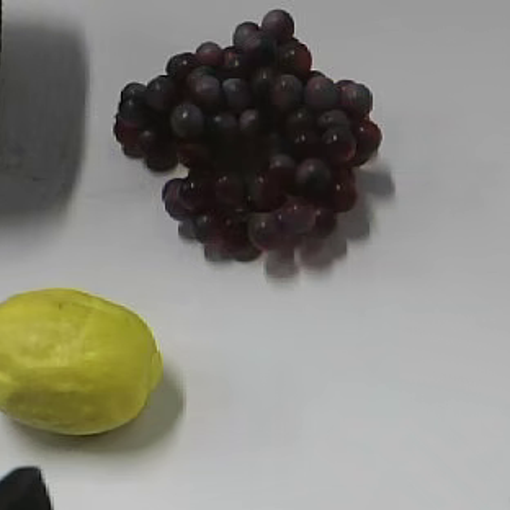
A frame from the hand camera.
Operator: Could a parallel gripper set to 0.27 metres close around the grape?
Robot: Yes
